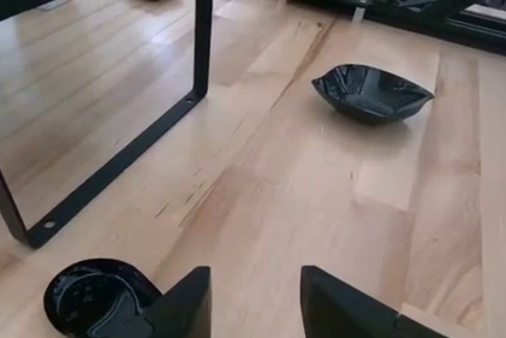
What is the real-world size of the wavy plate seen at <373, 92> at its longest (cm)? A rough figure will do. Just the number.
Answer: 9
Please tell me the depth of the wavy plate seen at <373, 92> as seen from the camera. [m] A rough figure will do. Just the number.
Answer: 0.36
